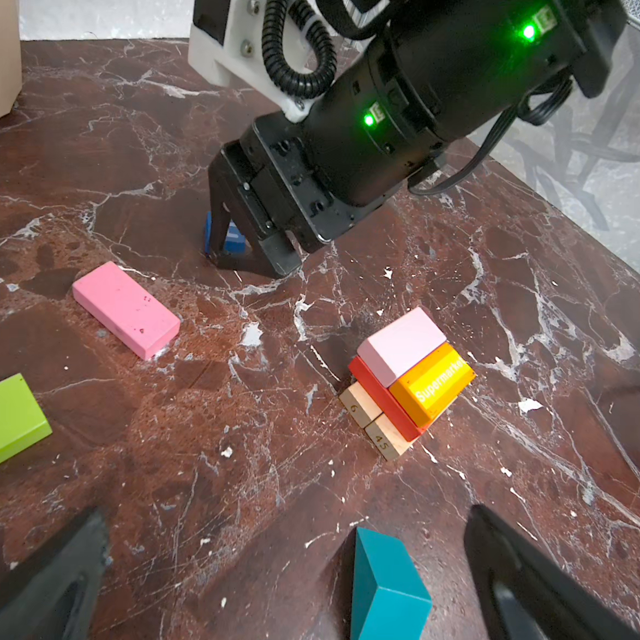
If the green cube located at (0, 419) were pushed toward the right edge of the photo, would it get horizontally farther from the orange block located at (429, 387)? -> no
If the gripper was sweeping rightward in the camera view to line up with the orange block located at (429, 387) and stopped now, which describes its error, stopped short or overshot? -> stopped short
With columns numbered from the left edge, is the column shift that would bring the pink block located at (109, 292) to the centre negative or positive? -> positive
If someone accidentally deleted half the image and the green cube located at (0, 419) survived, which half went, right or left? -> right
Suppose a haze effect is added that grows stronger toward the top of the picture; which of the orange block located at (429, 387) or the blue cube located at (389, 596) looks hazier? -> the orange block
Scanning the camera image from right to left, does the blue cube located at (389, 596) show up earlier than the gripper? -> yes
